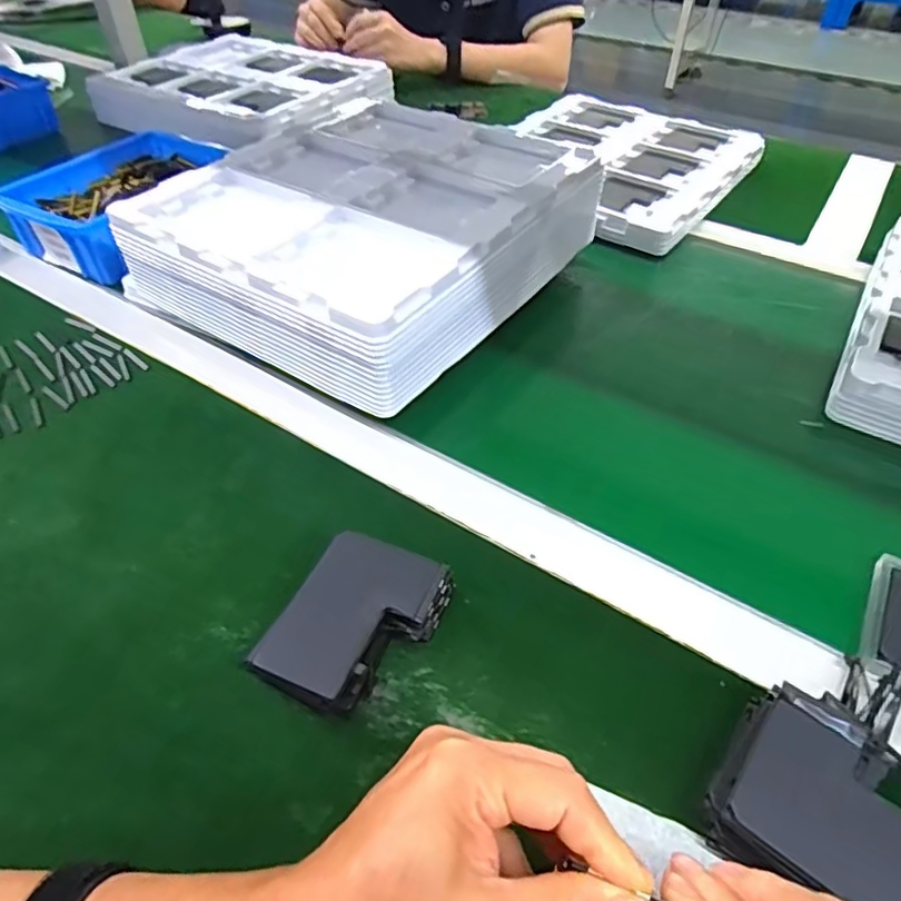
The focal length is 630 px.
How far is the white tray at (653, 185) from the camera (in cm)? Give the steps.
Endpoints: (512, 127), (743, 179)
Physical size ~ 28.5 cm
Size in the image = sqrt((743 - 512)**2 + (179 - 127)**2) = 237 px
Distance = focal length * physical size / size in the image = 630 * 28.5 / 237 = 75.8 cm
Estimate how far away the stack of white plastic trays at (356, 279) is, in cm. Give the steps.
Endpoints: (112, 233), (595, 233)
Physical size ~ 42.1 cm
Size in the image = 595 - 112 = 483 px
Distance = focal length * physical size / size in the image = 630 * 42.1 / 483 = 54.9 cm
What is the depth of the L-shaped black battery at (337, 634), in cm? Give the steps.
Endpoints: (410, 551), (301, 701)
Physical size ~ 9.7 cm
Size in the image = sqrt((410 - 301)**2 + (701 - 551)**2) = 185 px
Distance = focal length * physical size / size in the image = 630 * 9.7 / 185 = 33.0 cm
